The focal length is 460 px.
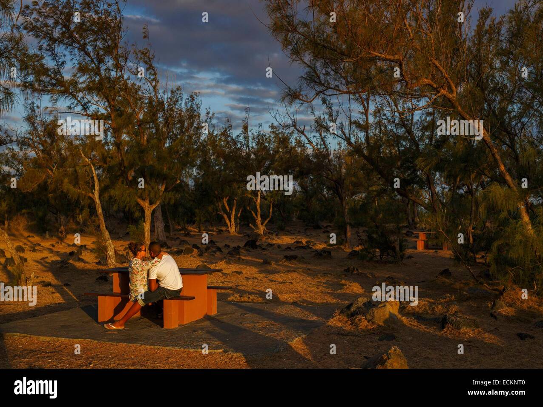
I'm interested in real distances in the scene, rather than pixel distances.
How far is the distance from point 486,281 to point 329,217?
28.4 meters

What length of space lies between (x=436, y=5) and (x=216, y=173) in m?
21.6

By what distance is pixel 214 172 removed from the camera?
28782mm

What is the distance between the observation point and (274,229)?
35.2 meters

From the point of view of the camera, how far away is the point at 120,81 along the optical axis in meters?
14.5

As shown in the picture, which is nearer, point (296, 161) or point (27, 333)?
point (27, 333)

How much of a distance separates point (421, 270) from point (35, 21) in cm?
1356

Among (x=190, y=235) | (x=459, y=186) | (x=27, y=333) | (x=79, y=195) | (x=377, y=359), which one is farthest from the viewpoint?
(x=190, y=235)

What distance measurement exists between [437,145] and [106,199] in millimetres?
12378

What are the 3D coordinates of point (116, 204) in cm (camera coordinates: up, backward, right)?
(-6, -1819, -620)

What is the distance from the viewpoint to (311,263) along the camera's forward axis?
629 inches

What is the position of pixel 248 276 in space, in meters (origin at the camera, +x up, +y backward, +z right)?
(-2.12, -13.15, -0.68)

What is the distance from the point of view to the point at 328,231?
104 feet

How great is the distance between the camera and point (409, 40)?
6.93 metres

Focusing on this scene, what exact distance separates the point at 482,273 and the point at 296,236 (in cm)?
1813

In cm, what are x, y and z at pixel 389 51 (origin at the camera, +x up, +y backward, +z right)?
(233, -700, 180)

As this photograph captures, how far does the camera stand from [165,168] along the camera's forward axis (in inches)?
650

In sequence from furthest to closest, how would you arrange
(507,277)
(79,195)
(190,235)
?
(190,235)
(79,195)
(507,277)

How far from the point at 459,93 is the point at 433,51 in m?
1.82

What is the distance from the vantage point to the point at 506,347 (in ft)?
19.9

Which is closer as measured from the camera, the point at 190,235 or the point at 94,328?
the point at 94,328

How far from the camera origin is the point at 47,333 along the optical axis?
6253 millimetres

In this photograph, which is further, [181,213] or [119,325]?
[181,213]
